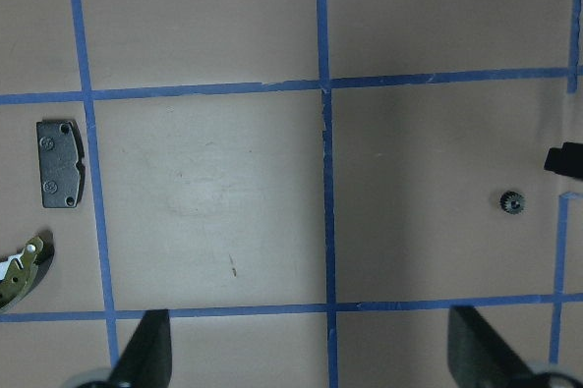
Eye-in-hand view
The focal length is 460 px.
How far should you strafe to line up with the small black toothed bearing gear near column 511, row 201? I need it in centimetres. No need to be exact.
Right: 23 cm.
